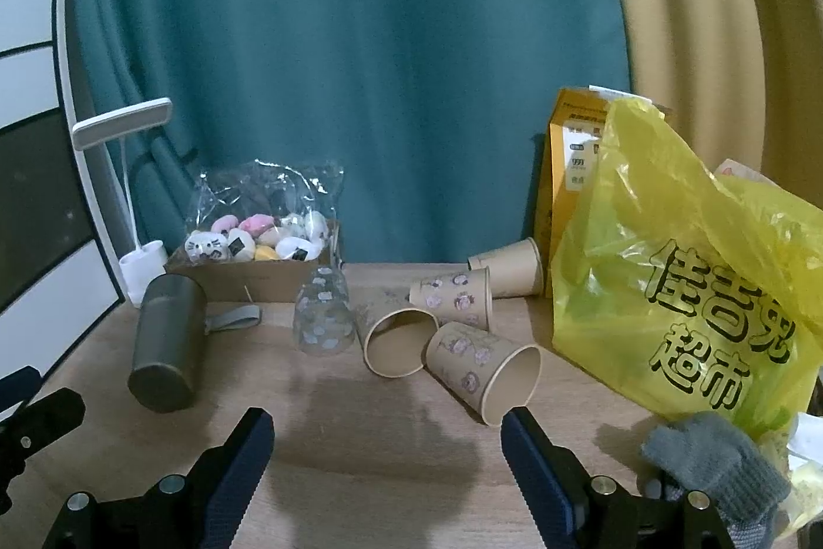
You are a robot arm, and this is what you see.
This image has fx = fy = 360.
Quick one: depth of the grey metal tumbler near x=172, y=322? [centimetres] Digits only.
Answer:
32.4
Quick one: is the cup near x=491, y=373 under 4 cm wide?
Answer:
Nope.
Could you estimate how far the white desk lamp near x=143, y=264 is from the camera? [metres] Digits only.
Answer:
0.501
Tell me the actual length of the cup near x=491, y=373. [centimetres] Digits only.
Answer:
9.8
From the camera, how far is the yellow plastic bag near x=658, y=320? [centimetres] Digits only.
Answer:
25.3
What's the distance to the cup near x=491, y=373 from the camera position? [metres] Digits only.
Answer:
0.251
